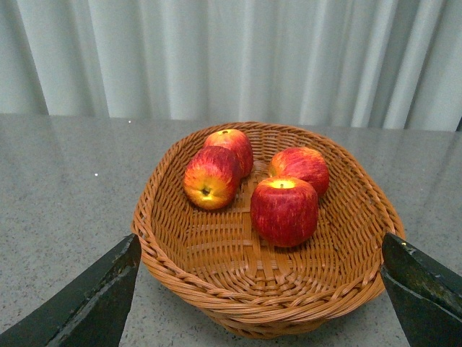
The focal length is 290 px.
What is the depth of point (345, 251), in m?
0.28
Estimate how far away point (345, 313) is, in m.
0.17
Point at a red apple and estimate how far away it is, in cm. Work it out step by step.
Pixel: (232, 139)
Opposite edges: (215, 132), (253, 164)
Apparent size = sqrt((253 - 215)^2 + (164 - 132)^2) = 50 px
Physical size ≈ 6.7 cm
Distance from the camera = focal length * physical size / apparent size = 290 * 6.7 / 50 = 38.9 cm
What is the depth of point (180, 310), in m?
0.24
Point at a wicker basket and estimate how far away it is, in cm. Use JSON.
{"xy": [262, 290], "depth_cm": 24.6}
